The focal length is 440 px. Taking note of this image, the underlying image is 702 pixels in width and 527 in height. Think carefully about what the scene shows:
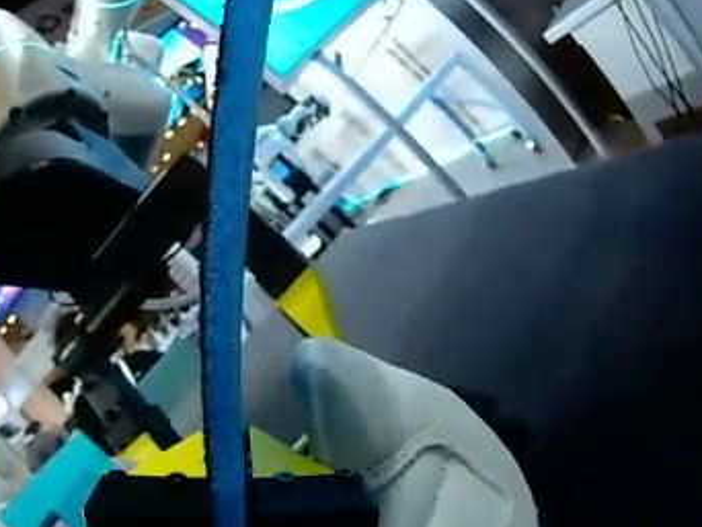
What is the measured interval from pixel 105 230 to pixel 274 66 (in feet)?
4.56

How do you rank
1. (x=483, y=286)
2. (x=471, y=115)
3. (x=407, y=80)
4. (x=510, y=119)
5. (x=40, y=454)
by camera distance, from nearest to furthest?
(x=483, y=286) → (x=40, y=454) → (x=510, y=119) → (x=471, y=115) → (x=407, y=80)

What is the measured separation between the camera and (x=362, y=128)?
389.9 cm

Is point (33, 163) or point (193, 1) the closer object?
point (33, 163)

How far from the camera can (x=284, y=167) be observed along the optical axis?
3.23 meters

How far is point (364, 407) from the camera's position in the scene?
10.3 cm

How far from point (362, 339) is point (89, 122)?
33.3 centimetres

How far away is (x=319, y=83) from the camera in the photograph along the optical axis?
10.274 feet

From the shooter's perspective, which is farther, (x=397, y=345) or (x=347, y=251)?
(x=347, y=251)

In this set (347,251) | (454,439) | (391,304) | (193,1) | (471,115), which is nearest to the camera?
(454,439)

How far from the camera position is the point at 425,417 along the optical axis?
0.10 meters

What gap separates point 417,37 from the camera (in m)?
3.14

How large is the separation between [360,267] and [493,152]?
2784 millimetres

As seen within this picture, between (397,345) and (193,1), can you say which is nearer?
(397,345)

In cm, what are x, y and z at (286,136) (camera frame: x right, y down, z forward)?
(-44.9, -93.7, 308.3)

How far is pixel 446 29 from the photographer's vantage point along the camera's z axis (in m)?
1.81

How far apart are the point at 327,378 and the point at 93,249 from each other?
0.14 meters

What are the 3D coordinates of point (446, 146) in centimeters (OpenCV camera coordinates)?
(85.8, -98.4, 361.1)

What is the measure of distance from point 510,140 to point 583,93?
1.30 meters

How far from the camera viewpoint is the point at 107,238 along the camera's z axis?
0.18 m

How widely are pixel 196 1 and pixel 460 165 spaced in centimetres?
262.3

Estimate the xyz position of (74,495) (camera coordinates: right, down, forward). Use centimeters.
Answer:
(-36.1, 33.3, 45.1)

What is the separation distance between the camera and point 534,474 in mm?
163
